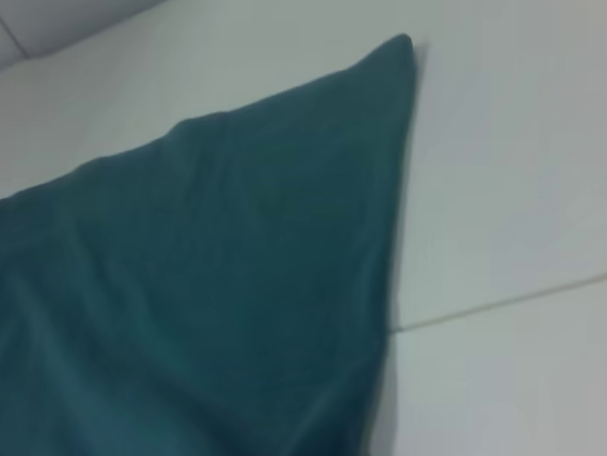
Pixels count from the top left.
Is the camera more than 0.9 m away from point (139, 253)?
No

depth of point (534, 53)
Answer in m. Tell me briefly.
From where the picture was taken, point (534, 53) is about 0.544 m away.

If I'm looking through this camera, how far away is point (23, 133)? Answer in m. Tell me briefly.
Point (23, 133) sits 0.854 m from the camera.

Point (350, 325) — depth? Answer in m. Tell me briefly.
Point (350, 325) is at a depth of 0.436 m.

How far does the camera sit from point (272, 222)? Answer in m. Tell me briefly.
The depth of point (272, 222) is 0.533 m.

distance camera point (398, 217)
Answer in m. Tell me briefly.
The camera is separated from point (398, 217) by 0.485 m.

From the camera, how far is point (157, 147)? Answer in m. Tell me briefly.
The depth of point (157, 147) is 0.679 m.

How far are point (272, 222) and point (398, 217) from each other? Answer in m. Tell me briefly.
From point (272, 222) to point (398, 217) it is 0.084 m.

